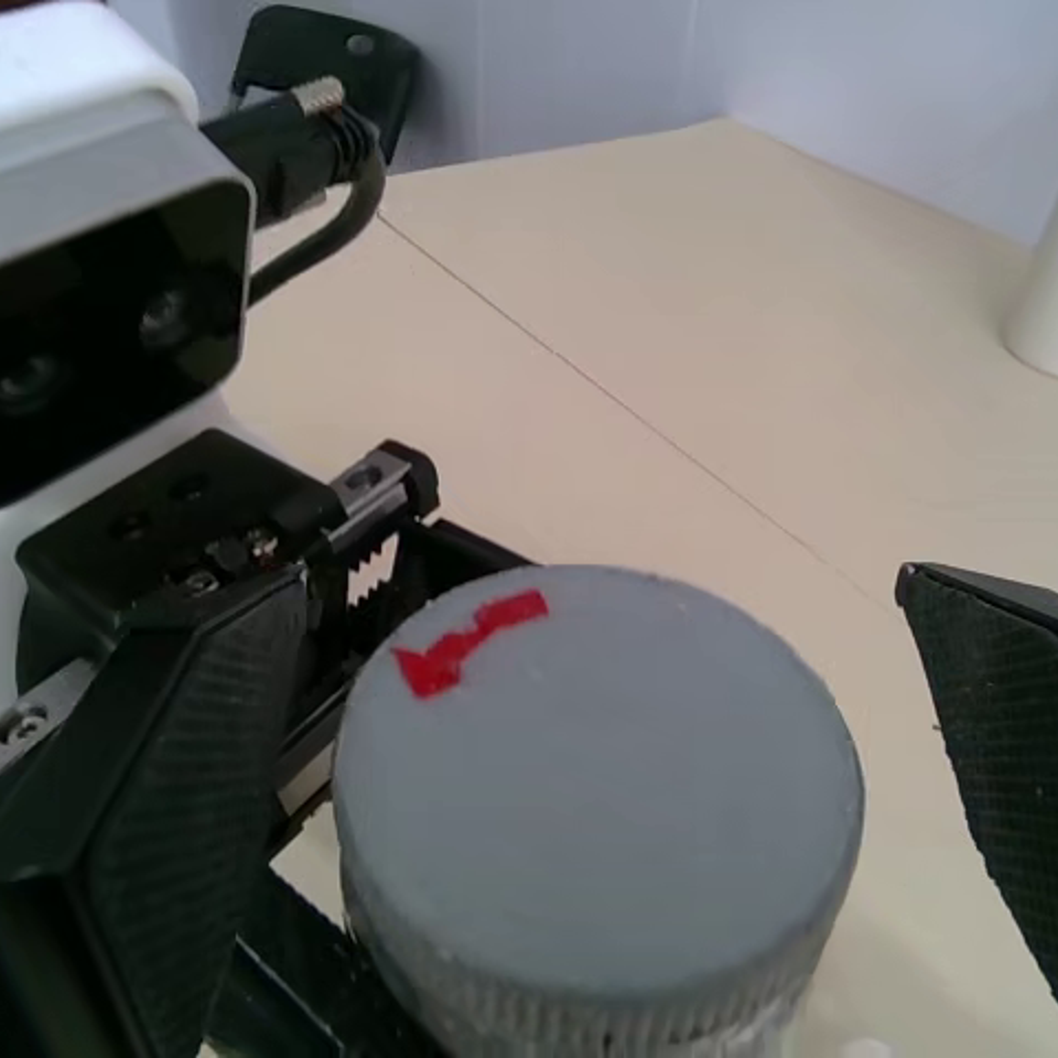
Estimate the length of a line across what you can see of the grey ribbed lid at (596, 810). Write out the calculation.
Physical size ≈ 4.4 cm
Opposite edges: (336, 810), (862, 810)
Apparent size = 862 − 336 = 526 px
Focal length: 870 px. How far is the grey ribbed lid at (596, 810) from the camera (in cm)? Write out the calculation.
Depth = focal length × physical size ÷ apparent size = 870 × 4.4 ÷ 526 = 7.3 cm
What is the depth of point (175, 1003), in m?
0.06
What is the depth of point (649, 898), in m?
0.06
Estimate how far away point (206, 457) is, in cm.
13.4
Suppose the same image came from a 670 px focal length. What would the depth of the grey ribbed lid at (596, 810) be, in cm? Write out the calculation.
Depth = focal length × physical size ÷ apparent size = 670 × 4.4 ÷ 526 = 5.6 cm
